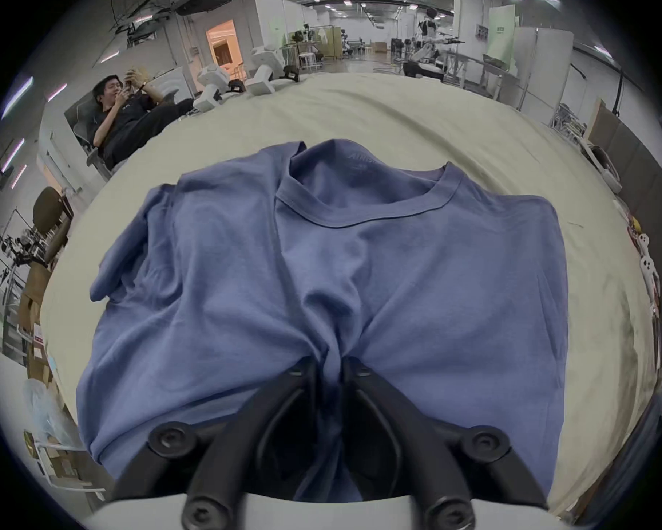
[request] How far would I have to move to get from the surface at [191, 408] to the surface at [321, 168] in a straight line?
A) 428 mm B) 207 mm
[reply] B) 207 mm
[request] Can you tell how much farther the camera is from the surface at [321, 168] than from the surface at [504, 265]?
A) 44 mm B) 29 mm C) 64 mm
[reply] A) 44 mm
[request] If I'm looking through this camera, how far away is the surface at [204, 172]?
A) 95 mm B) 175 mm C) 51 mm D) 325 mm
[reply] B) 175 mm
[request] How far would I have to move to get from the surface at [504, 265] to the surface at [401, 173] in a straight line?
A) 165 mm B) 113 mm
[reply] B) 113 mm
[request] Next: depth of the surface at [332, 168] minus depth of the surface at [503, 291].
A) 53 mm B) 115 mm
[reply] A) 53 mm
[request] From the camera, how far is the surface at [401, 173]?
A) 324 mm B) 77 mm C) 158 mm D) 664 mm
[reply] C) 158 mm
